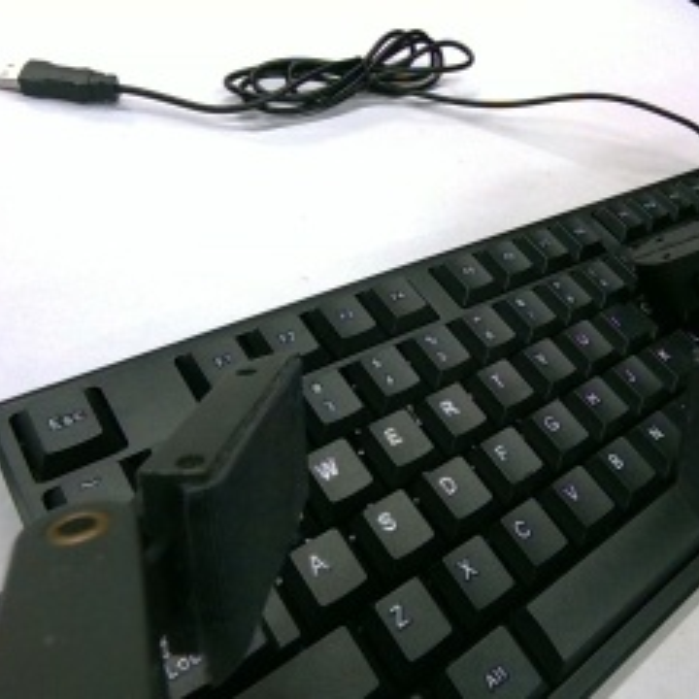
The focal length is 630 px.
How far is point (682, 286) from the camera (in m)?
0.209
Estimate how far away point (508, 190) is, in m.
0.286
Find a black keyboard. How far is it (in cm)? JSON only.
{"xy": [502, 551], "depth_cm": 15.2}
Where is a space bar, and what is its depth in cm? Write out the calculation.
Position in the image: (575, 613)
Endpoints: (589, 557), (634, 610)
Size in the image = √((634 − 589)² + (610 − 557)²) = 70 px
Actual size ≈ 1.6 cm
Distance = focal length × actual size ÷ size in the image = 630 × 1.6 ÷ 70 = 14.4 cm
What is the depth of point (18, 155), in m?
0.222
